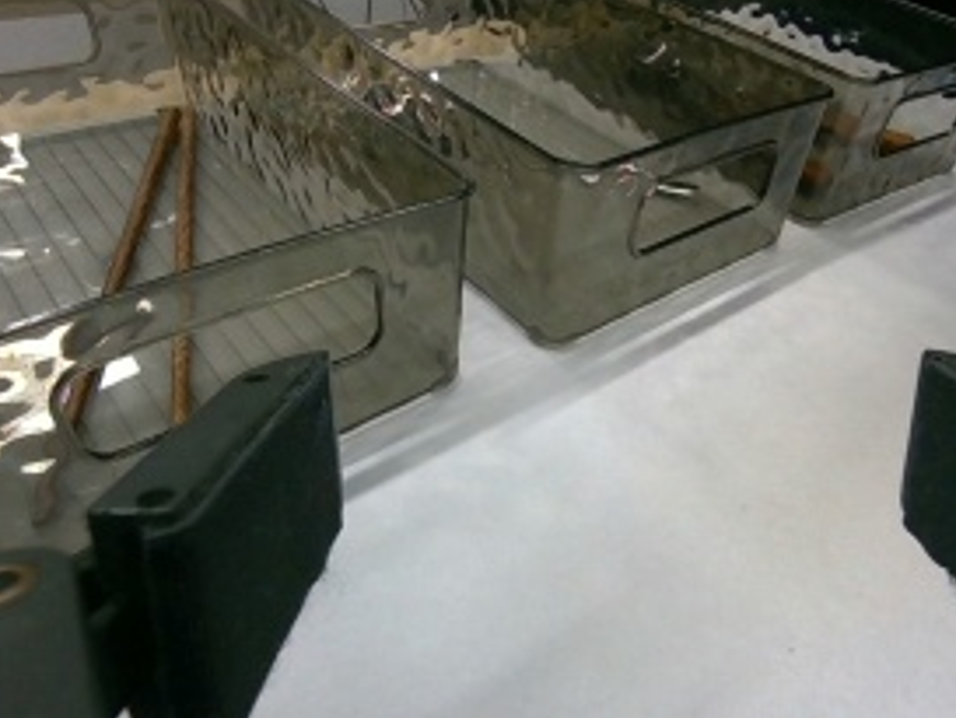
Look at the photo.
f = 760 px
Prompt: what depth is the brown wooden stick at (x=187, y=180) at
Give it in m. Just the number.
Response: 0.334

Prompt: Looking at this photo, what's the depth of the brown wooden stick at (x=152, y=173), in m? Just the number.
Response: 0.334

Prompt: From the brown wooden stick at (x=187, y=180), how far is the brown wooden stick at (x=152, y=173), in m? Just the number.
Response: 0.016

